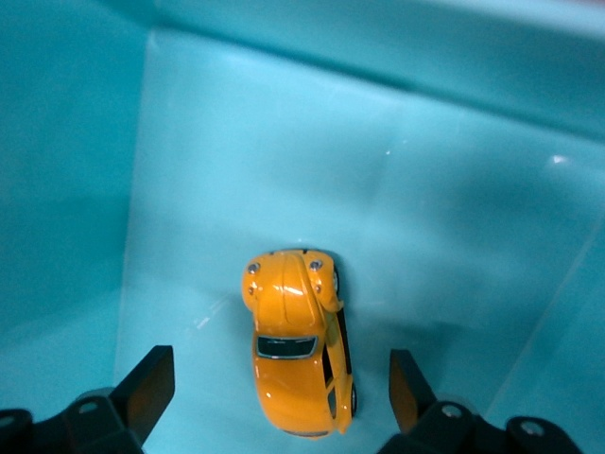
how much to nudge the hand left or right for the car @ (297,341)
Right by 0.7 cm
Estimate the distance between the camera and the car @ (297,341).
[a] 24.9 cm
[b] 16.7 cm
b
What is the up/down distance the TCP must travel in the tool frame to align with the car @ (297,341)?
Up by 1.1 cm
